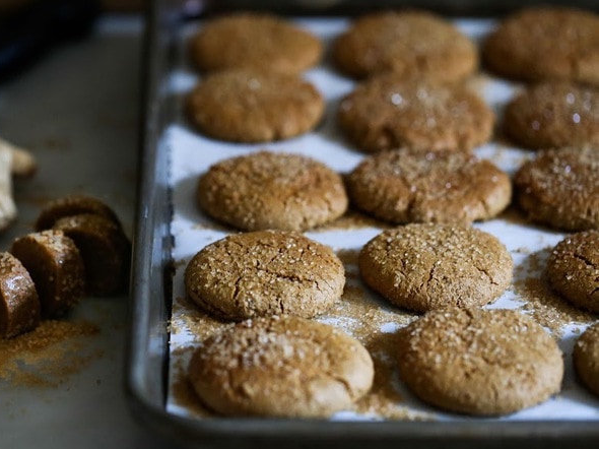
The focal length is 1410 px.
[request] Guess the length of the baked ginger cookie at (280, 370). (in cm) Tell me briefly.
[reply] I make the baked ginger cookie at (280, 370) about 7.3cm.
